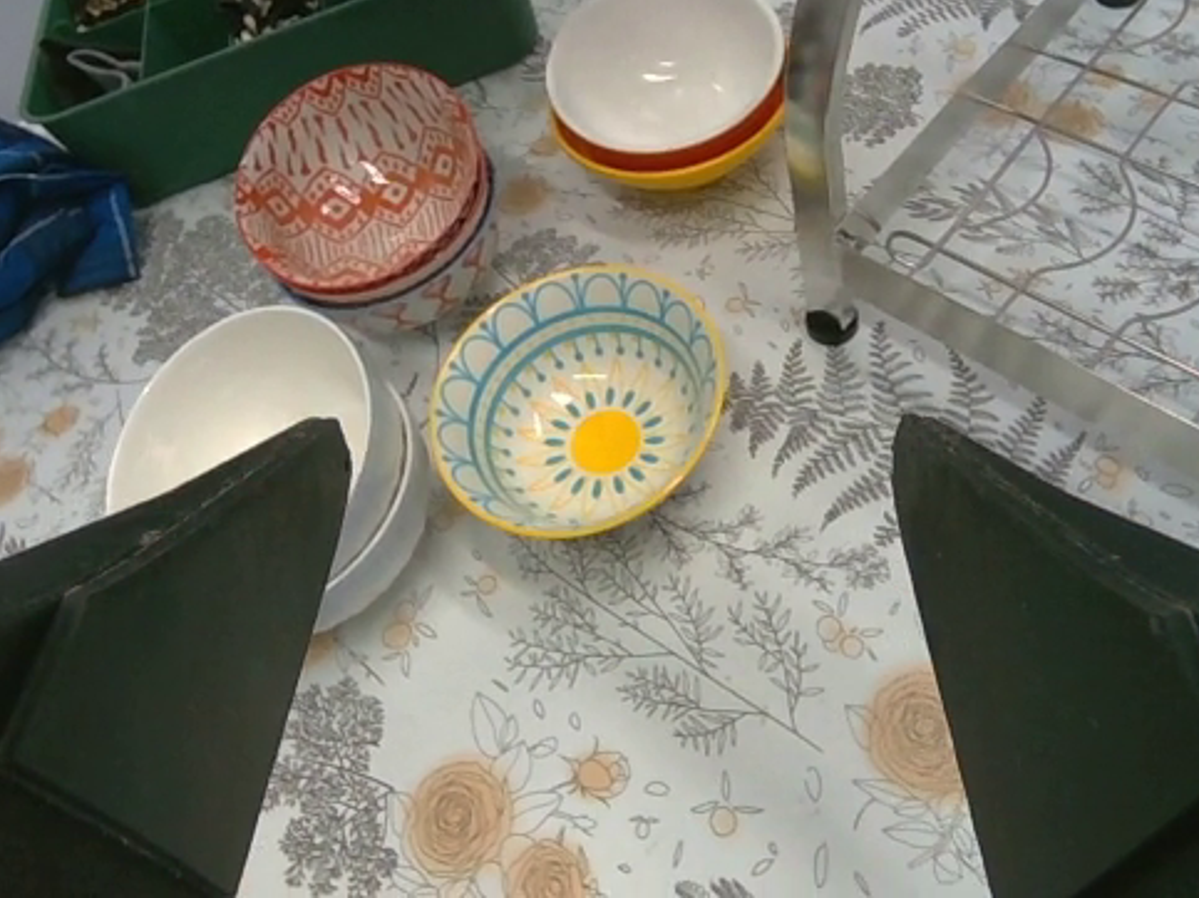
the red-patterned bowl at (358, 177) depth ... 0.493 meters
gripper opening for the yellow-rimmed bowl at (579, 400) ... 0.120 meters
the yellow-rimmed bowl at (579, 400) z-depth ... 0.435 meters
camera depth of the white bowl at (264, 370) ... 0.393 meters
